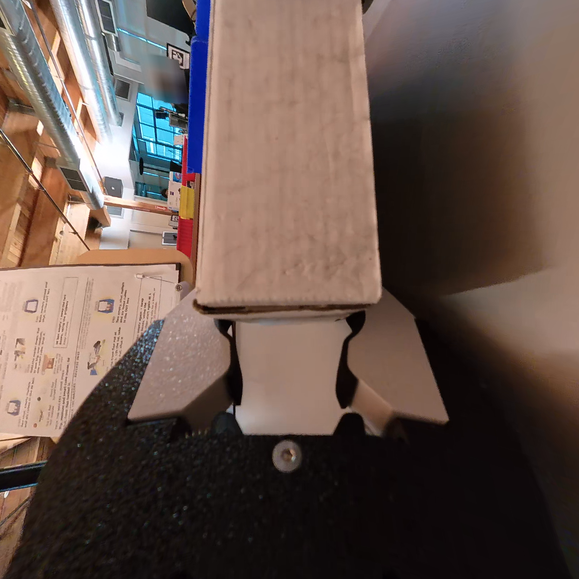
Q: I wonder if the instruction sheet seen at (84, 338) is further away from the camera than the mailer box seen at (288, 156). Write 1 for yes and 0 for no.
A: 1
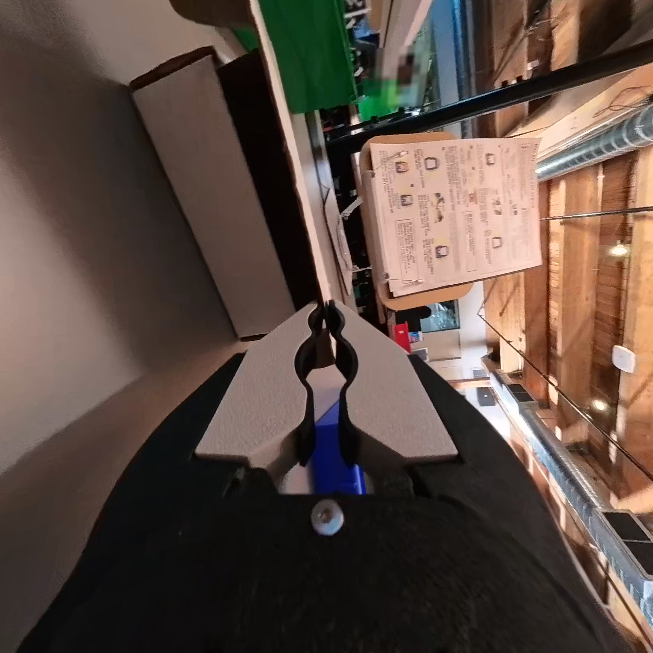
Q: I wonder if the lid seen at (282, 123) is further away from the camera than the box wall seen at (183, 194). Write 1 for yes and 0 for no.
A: 0
